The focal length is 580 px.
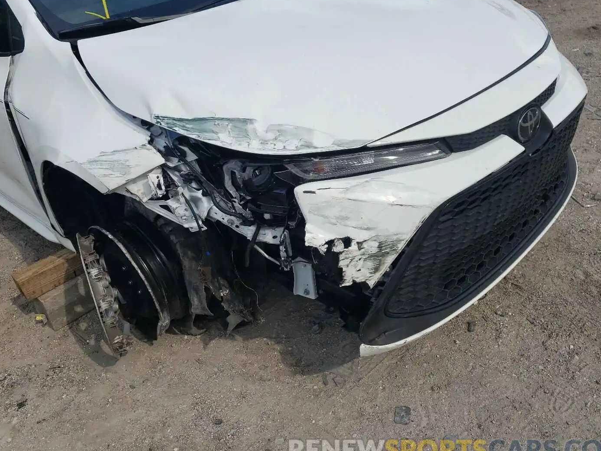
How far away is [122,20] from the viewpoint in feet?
7.66

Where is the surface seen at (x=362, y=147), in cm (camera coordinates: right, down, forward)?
(20, -25, 188)

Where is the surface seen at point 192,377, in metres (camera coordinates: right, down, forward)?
(-0.47, 0.66, 2.50)

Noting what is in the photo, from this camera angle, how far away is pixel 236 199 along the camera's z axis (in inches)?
79.8

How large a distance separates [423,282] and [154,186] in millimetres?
1003

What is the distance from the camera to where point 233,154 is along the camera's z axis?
6.38ft

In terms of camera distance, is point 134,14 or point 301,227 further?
point 134,14

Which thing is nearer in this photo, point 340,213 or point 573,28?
point 340,213

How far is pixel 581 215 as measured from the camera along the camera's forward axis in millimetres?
3187

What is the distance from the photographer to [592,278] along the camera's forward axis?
278 centimetres

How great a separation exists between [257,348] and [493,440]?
3.44 feet

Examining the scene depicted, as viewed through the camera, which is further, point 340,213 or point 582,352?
point 582,352

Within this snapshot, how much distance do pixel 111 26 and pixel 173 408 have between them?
1572mm

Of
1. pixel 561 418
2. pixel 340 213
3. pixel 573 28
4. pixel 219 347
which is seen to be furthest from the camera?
pixel 573 28

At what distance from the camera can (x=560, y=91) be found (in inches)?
95.9

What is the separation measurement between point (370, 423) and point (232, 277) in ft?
2.66

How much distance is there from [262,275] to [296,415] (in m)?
0.62

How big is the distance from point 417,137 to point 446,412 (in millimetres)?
1083

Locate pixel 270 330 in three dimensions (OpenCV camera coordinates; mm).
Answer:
(-138, 488, 2691)

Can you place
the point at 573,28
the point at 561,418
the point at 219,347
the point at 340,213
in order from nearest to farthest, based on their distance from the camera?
the point at 340,213
the point at 561,418
the point at 219,347
the point at 573,28

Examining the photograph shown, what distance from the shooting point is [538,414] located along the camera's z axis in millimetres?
2193

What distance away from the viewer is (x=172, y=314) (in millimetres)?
2448

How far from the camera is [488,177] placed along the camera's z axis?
199 cm
